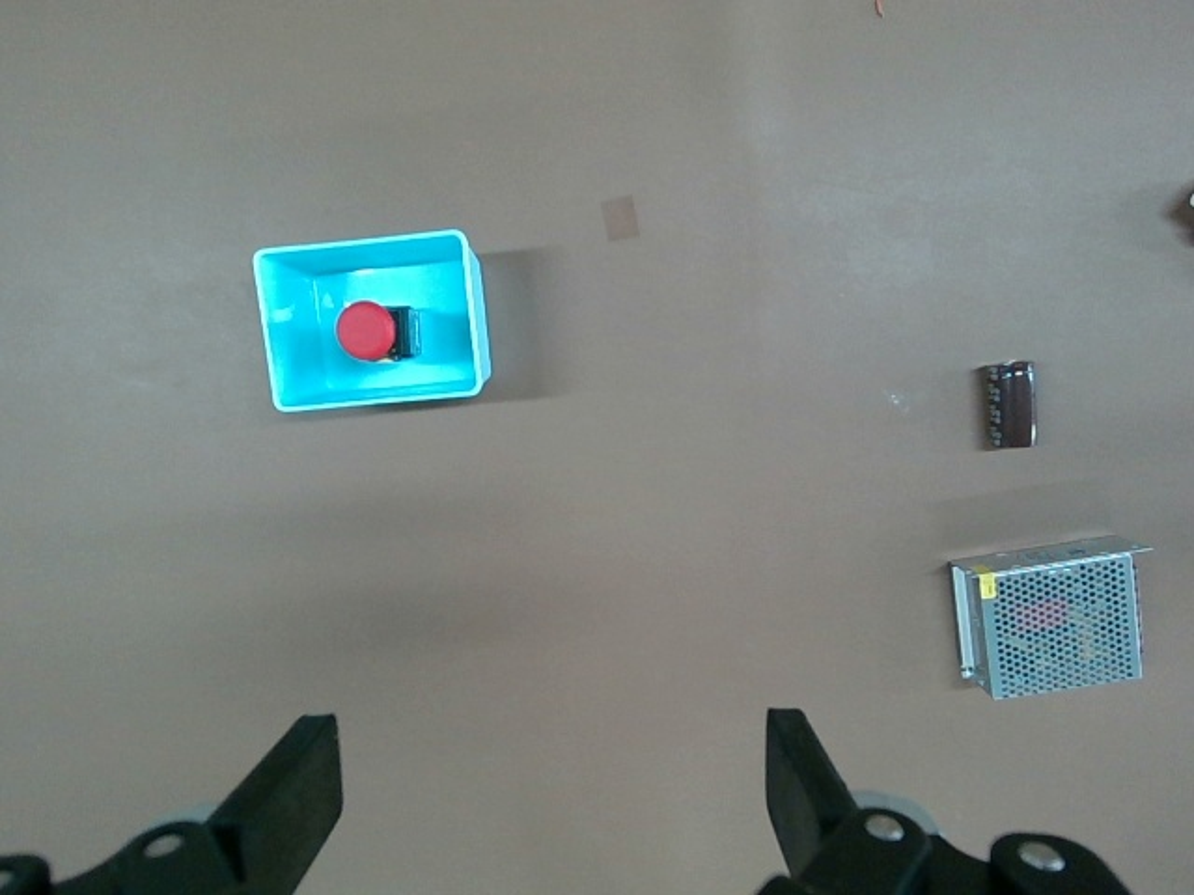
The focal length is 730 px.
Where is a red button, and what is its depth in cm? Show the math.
Location: (366, 330)
Opposite edges: (336, 330), (396, 330)
Size in the image = 396 - 336 = 60 px
Actual size ~ 3.8 cm
Depth = focal length * actual size / size in the image = 730 * 3.8 / 60 = 46.2 cm
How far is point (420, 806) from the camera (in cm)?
60.3
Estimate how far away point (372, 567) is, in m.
0.575
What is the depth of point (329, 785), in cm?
14.4
